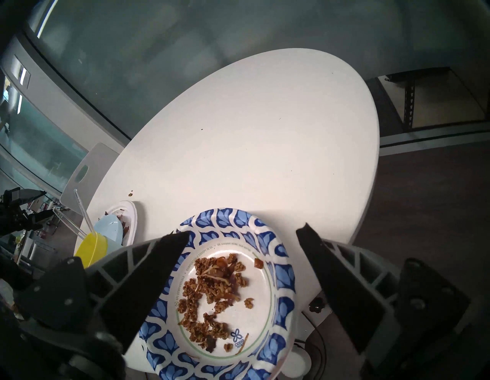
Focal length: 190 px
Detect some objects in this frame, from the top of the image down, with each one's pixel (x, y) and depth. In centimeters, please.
1. gray plastic chair: [87, 176]; 99.7 cm
2. white plate: [126, 209]; 40.6 cm
3. yellow plastic cup: [93, 248]; 24.2 cm
4. brown granola: [258, 263]; 19.2 cm
5. brown granola: [239, 266]; 20.0 cm
6. brown granola: [248, 303]; 17.5 cm
7. blue patterned paper plate: [261, 325]; 16.0 cm

